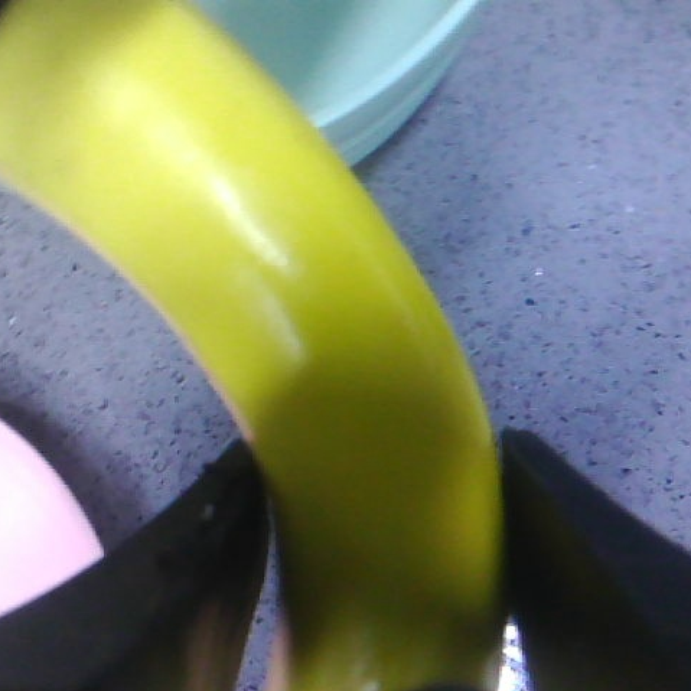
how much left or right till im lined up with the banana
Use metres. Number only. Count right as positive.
-0.030
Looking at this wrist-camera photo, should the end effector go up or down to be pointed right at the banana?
up
